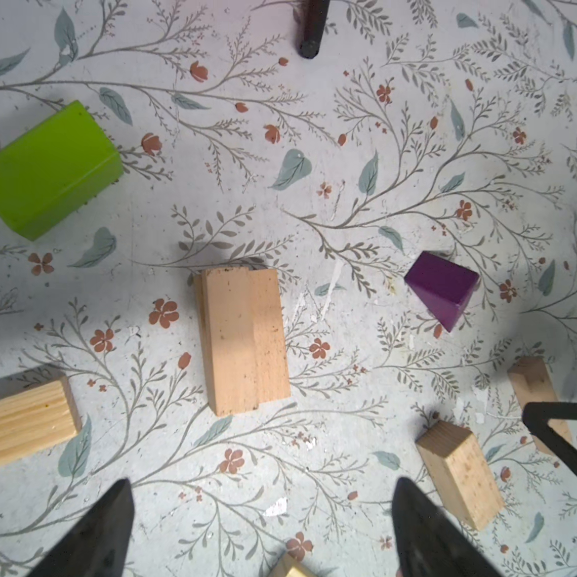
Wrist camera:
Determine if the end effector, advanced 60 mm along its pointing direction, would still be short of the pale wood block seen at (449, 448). yes
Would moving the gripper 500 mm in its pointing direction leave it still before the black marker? no
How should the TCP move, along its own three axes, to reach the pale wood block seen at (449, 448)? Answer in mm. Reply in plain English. Move the gripper 131 mm to the right, 102 mm down and 107 mm forward.
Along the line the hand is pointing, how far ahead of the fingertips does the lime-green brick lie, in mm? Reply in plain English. About 113 mm, forward only.
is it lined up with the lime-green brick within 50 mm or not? no
